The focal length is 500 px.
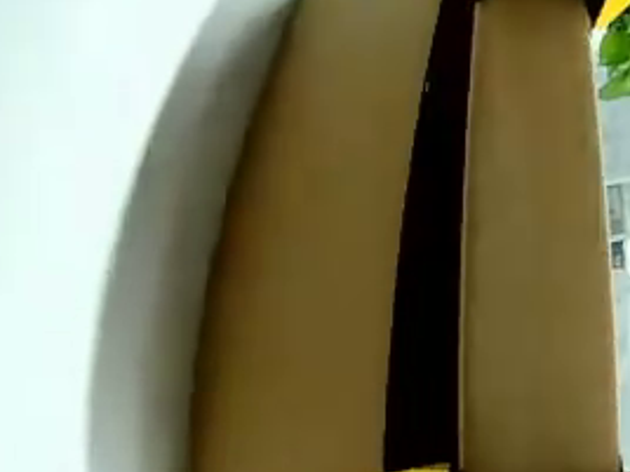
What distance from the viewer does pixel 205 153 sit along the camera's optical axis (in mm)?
208

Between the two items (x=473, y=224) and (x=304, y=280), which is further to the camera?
(x=304, y=280)

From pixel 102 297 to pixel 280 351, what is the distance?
6.8 centimetres

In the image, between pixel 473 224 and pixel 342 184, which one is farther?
pixel 342 184

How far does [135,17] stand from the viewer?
17.6cm

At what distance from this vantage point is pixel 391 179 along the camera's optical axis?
15.6cm

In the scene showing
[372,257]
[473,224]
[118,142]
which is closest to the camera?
[473,224]

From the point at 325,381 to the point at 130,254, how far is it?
8.6cm

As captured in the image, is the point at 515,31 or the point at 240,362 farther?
the point at 240,362

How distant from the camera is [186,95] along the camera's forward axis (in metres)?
0.199

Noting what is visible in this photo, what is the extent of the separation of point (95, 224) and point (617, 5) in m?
0.205

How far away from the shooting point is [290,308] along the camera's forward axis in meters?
0.166

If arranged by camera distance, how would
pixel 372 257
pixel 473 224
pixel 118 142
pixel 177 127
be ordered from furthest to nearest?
pixel 177 127
pixel 118 142
pixel 372 257
pixel 473 224

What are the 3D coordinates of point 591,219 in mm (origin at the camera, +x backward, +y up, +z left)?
(-117, 5, -73)

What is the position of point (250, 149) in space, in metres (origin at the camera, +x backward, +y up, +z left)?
(-0.217, 0.037, 0.030)

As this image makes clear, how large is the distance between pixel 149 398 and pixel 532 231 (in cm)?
14.7

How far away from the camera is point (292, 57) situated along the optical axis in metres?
0.225

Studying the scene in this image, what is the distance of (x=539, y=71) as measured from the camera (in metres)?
0.140

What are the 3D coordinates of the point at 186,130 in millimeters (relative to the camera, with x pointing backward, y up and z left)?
(-200, 42, 56)

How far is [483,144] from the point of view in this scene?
0.452 feet

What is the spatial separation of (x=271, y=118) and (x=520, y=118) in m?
0.114

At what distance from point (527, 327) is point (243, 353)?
0.339ft

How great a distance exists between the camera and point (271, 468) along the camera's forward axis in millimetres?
151
